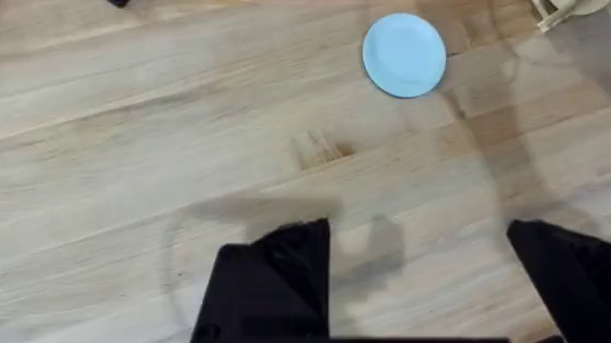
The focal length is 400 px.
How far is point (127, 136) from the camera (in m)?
0.47
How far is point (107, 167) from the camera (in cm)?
46.8
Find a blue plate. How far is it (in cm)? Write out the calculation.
Location: (404, 54)
Edge pixels: (361, 55), (447, 55)
Apparent span = 447 - 361 = 86 px
Real span: about 11.8 cm
Depth = focal length * real span / apparent span = 400 * 11.8 / 86 = 54.9 cm
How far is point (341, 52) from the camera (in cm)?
52.2
